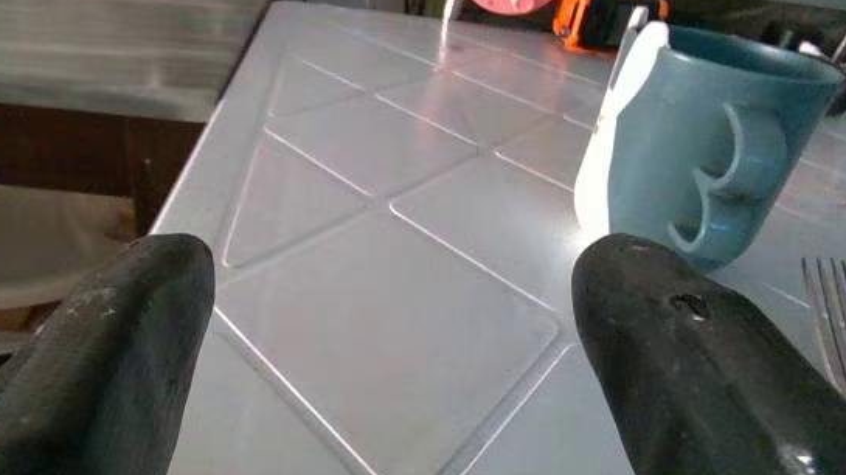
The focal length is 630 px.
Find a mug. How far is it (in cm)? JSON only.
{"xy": [700, 140], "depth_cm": 22.7}
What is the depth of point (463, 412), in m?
0.185
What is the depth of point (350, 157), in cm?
33.9
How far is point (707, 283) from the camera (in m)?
0.079
